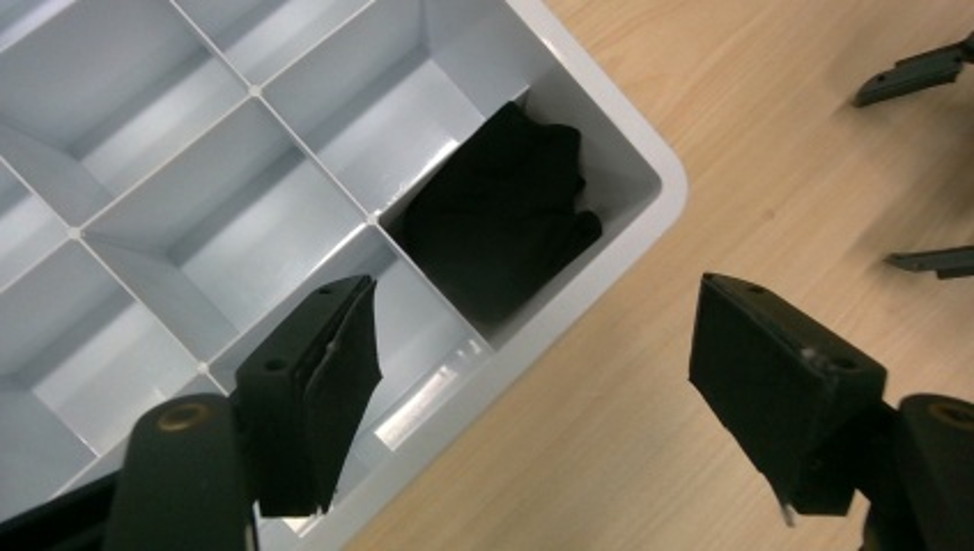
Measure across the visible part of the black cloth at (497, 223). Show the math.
Actual size: about 7.7 cm
Endpoints: (437, 285), (579, 142)
Apparent size = sqrt((579 - 437)^2 + (285 - 142)^2) = 202 px
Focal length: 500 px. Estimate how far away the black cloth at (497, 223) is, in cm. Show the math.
Depth = focal length * actual size / apparent size = 500 * 7.7 / 202 = 19.1 cm
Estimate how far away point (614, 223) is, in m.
0.181
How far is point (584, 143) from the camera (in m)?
0.178
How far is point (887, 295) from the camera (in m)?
0.254
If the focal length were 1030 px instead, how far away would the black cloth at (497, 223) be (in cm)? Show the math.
Depth = focal length * actual size / apparent size = 1030 * 7.7 / 202 = 39.3 cm
